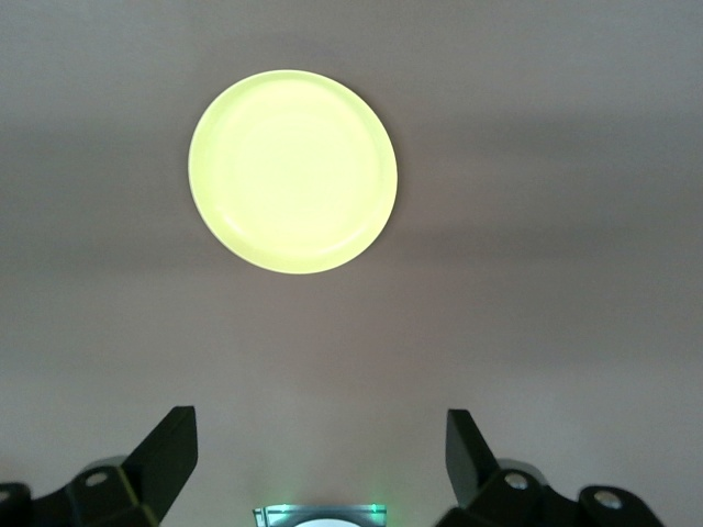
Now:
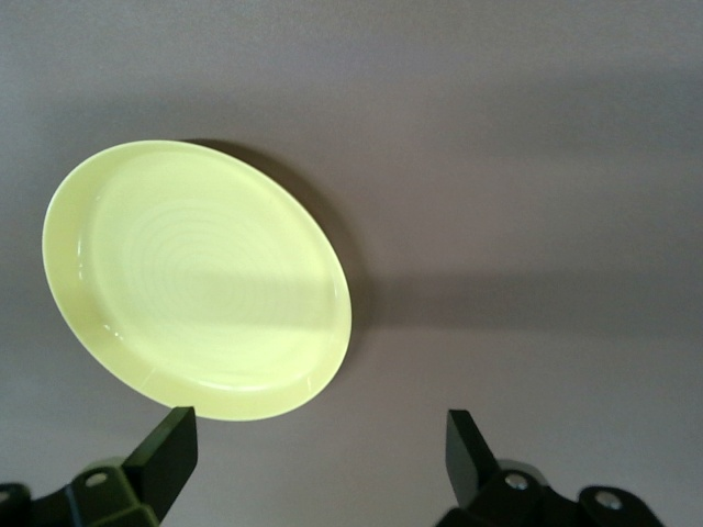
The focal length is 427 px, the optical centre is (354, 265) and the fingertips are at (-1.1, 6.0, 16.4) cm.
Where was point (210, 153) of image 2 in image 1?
[316, 79]
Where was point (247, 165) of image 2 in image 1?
[344, 86]
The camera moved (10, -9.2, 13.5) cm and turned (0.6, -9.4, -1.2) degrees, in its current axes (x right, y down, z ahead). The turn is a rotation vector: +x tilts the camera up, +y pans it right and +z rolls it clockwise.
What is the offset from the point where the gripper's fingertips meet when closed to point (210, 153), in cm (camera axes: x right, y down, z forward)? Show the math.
Match in image 1: (316, 79)
Lens distortion: small
Corrected for the turn = (316, 79) rotated by (-0.6, 9.4, 1.2) degrees = (390, 84)
Disparity in x = 390 - 210 = 180 px
Pixels from centre = 390 - 354 = 36 px
Depth = (focal length × move right - pixels from centre × move ahead) / disparity = (427 × 10 - 36 × 13.5) / 180 = (4270 - 486) / 180 = 3784 / 180 = 21.0 cm
Right of the camera = (x - centre x) × depth / focal length = (210 - 354) × 21.0 / 427 = -7.1 cm
Down from the camera = (y - centre y) × depth / focal length = (153 - 265) × 21.0 / 427 = -5.5 cm
Offset = (right, down, depth) - fingertips = (-7.1, -5.5, 21.0) - (-1.1, 6.0, 16.4) = (-6.0, -11.5, 4.6) cm
If I closed now, would that point be between the fingertips? no
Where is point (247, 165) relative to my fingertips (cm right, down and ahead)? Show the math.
Match in image 1: (344, 86)
Lens distortion: small
Corrected for the turn = (344, 86) rotated by (-0.6, 9.4, 1.2) degrees = (418, 90)
Disparity in x = 418 - 247 = 171 px
Pixels from centre = 418 - 354 = 64 px
Depth = (focal length × move right - pixels from centre × move ahead) / disparity = (427 × 10 - 64 × 13.5) / 171 = (4270 - 864) / 171 = 3406 / 171 = 19.9 cm
Right of the camera = (x - centre x) × depth / focal length = (247 - 354) × 19.9 / 427 = -5.0 cm
Down from the camera = (y - centre y) × depth / focal length = (165 - 265) × 19.9 / 427 = -4.7 cm
Offset = (right, down, depth) - fingertips = (-5.0, -4.7, 19.9) - (-1.1, 6.0, 16.4) = (-3.9, -10.7, 3.5) cm
If I closed now, would that point be between the fingertips? no
